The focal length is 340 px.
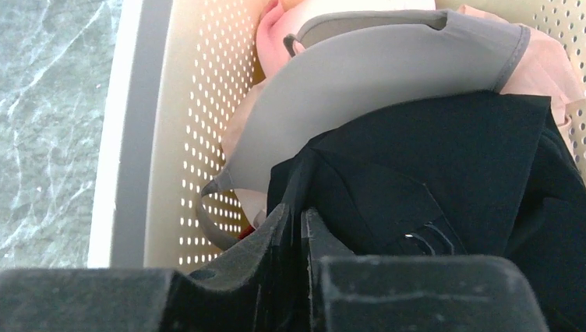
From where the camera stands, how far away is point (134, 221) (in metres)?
0.140

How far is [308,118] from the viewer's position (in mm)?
174

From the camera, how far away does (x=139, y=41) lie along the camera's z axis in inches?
5.91

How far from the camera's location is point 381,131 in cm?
15.7

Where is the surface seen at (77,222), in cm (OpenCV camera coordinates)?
(-21.3, 5.6, 34.2)

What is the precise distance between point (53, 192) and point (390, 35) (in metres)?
0.362

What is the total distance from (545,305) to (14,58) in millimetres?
531

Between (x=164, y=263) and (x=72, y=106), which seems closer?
(x=164, y=263)

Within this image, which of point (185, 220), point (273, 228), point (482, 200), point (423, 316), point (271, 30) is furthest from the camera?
point (271, 30)

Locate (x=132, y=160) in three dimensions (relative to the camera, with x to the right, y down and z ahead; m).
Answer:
(-0.066, -0.002, 0.142)

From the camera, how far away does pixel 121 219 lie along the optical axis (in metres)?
0.134

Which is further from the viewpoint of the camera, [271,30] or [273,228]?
[271,30]

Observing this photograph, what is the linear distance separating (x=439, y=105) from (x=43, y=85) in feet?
1.367

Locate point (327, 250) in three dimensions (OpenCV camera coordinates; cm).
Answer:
(0.9, 2.3, 9.1)

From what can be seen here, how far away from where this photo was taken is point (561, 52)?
0.765ft

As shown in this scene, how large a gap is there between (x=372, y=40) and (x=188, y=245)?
135 mm

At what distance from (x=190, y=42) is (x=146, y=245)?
0.364 feet

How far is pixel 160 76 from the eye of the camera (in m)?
0.163

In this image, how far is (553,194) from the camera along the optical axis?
0.164 meters

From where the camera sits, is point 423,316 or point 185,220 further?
point 185,220

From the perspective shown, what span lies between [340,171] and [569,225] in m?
0.118

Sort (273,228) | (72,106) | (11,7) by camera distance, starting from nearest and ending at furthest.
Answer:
(273,228), (72,106), (11,7)

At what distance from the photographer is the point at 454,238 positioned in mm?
135
